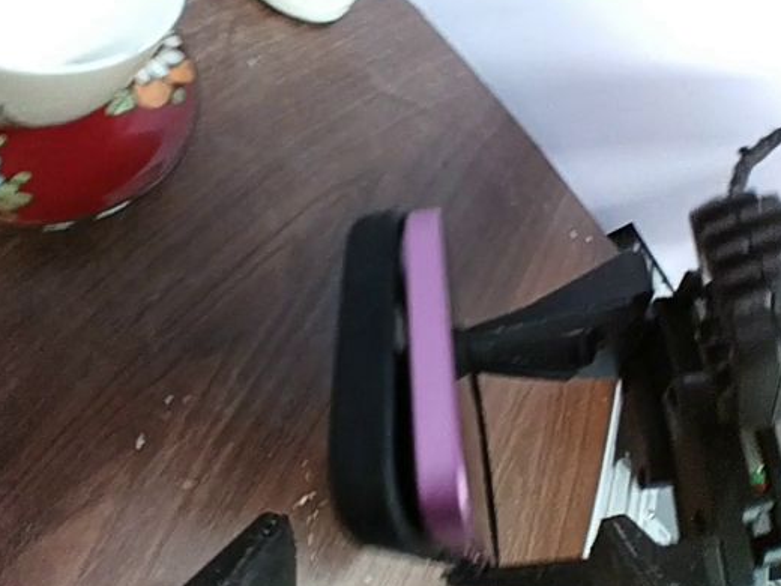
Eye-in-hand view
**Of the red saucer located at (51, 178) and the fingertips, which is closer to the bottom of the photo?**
The fingertips are nearer the bottom of the photo than the red saucer located at (51, 178).

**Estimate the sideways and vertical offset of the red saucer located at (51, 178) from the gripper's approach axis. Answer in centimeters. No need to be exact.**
Move the gripper 17 centimeters left and 6 centimeters up.

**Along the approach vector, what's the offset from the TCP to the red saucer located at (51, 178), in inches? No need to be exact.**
4 inches more.

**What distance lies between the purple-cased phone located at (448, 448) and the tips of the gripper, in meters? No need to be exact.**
About 0.03 meters.

